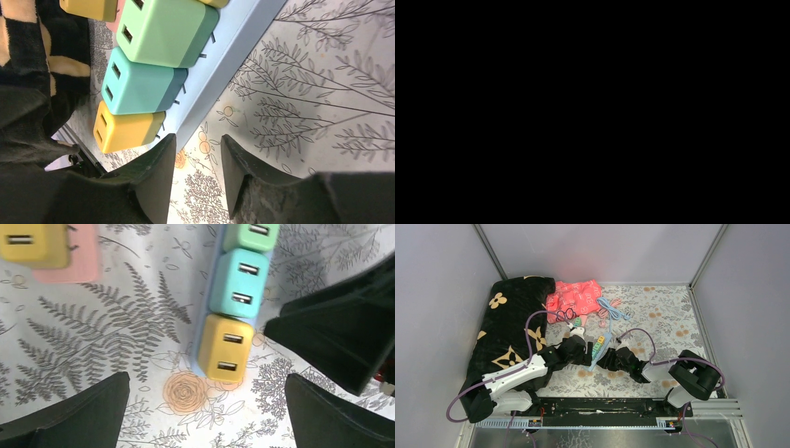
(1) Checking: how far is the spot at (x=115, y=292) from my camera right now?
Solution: 23.6 cm
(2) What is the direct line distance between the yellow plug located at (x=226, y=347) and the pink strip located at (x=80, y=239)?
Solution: 12.5 cm
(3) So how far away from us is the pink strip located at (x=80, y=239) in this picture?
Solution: 20.2 cm
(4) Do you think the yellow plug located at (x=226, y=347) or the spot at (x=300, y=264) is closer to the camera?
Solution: the yellow plug located at (x=226, y=347)
